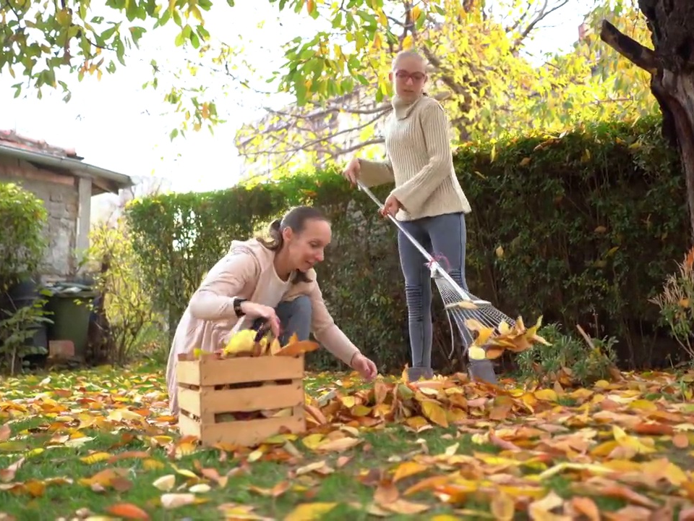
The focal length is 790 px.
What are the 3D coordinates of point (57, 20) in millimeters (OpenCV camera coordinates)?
(-1668, -1382, 4614)

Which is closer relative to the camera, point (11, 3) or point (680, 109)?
point (680, 109)

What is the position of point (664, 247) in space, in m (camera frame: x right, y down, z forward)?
(1.88, -0.07, 4.58)

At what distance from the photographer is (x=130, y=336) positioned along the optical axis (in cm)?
849

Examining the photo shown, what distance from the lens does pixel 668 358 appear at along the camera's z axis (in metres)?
4.31

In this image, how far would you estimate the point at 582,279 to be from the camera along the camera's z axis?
4868mm

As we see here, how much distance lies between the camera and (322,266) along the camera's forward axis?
644 cm

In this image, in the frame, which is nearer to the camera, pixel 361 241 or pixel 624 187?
pixel 624 187

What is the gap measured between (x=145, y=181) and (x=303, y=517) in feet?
79.4

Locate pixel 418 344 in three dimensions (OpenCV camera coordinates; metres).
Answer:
(0.38, 0.45, 4.21)

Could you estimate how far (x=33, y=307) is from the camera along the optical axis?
7.70 meters

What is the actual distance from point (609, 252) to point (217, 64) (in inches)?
313

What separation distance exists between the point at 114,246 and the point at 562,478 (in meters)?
7.64

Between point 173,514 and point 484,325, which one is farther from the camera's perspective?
point 484,325

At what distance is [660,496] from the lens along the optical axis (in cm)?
165

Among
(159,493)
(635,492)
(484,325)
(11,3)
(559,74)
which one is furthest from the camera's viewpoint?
(559,74)

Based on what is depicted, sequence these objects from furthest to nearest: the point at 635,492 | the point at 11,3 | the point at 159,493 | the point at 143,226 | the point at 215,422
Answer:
the point at 143,226
the point at 11,3
the point at 215,422
the point at 159,493
the point at 635,492

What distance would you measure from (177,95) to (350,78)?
7.34 feet

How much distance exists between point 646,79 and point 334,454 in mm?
5386

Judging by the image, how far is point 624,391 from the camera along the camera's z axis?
3210 mm

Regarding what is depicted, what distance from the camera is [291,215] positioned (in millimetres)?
3353

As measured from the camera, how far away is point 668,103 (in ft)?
12.8

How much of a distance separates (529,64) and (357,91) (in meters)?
3.05
